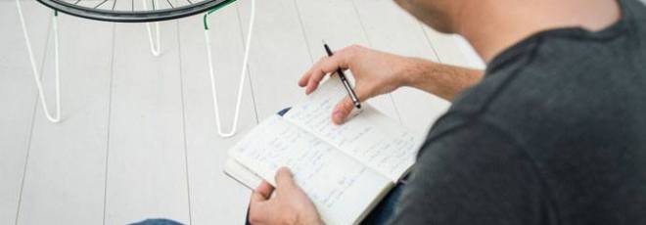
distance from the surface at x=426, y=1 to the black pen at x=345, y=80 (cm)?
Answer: Straight line: 39.9 cm.
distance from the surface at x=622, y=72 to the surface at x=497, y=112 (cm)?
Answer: Straight line: 13.7 cm.
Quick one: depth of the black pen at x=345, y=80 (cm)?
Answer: Roughly 148.4 cm.
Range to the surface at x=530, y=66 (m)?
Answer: Close to 0.979 m.
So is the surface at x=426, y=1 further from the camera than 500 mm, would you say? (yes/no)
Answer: yes
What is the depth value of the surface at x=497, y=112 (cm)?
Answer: The camera is 97.4 cm from the surface at x=497, y=112.
